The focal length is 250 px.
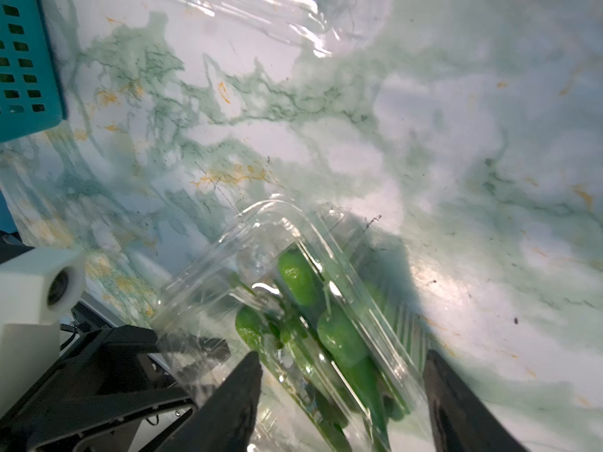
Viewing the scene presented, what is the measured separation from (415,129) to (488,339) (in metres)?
0.11

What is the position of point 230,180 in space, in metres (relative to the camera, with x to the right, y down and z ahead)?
(-0.046, -0.029, 0.178)

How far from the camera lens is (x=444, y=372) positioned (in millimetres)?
76

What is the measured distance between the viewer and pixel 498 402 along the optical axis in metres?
0.13

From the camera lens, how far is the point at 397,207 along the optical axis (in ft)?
0.42

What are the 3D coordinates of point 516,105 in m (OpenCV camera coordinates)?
(0.086, -0.045, 0.090)

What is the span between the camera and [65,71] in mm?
232

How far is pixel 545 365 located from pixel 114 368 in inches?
10.72

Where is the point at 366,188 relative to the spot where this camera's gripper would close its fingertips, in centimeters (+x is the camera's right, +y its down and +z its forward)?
(2.3, -6.8, 3.7)

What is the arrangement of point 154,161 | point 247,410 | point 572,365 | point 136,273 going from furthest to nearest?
1. point 136,273
2. point 154,161
3. point 572,365
4. point 247,410

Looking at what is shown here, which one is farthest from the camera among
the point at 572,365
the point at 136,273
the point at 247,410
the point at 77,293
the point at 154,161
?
the point at 136,273

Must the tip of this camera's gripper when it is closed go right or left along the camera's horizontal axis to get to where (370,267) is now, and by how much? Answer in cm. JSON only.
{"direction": "right", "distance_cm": 2.9}

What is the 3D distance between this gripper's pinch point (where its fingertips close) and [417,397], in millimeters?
71

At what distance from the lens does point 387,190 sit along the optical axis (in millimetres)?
127

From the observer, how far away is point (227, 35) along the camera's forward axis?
0.14m

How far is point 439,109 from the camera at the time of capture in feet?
0.34

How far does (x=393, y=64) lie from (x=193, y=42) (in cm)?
12.0

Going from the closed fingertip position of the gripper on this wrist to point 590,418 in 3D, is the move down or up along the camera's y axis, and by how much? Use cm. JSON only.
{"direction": "down", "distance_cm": 4.3}

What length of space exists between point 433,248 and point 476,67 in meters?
0.08

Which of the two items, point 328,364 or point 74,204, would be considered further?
point 74,204

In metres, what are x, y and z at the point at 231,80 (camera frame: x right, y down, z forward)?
(-0.039, -0.079, 0.152)

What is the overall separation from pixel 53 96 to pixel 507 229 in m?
0.34

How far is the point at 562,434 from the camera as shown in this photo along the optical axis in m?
0.12

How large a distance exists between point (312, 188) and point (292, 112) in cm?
4.0

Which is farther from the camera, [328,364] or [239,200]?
[239,200]

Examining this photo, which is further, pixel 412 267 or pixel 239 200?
pixel 239 200

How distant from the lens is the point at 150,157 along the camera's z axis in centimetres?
21.3
